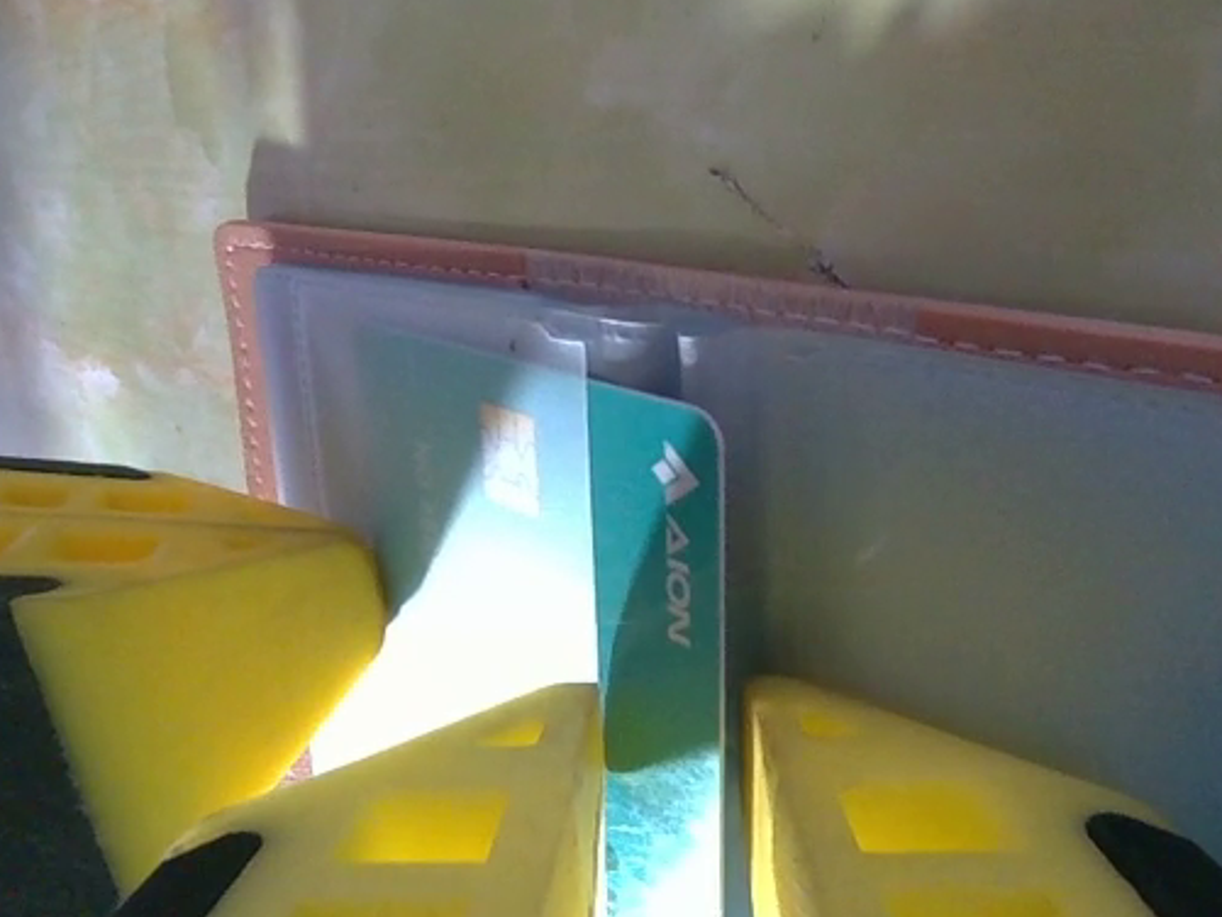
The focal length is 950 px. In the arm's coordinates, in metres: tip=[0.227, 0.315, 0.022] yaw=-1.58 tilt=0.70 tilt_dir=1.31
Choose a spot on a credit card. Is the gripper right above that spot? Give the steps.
Credit card: pixel (659, 598)
Going straight down, the gripper lands at: (671, 724)
Offset right in the image ≈ 0.000 m
Offset up in the image ≈ 0.014 m
Image right, in the arm's axes = (cos(yaw), sin(yaw)) = (cos(-1.58), sin(-1.58)) = (-0.009, -1.000)
Image up, in the arm's axes = (-sin(yaw), cos(yaw)) = (1.000, -0.009)
Move = offset right · image right + offset up · image up = 0.000 · (-0.009, -1.000) + 0.014 · (1.000, -0.009) = (0.014, 0.000) m
New position = tip + move = (0.227, 0.315) + (0.014, 0.000) = (0.241, 0.315) m
Distance to move = √(0.014² + 0.000²) = 0.014 m
Lined up (within 0.02 m)? 0.014 < 0.02, so yes
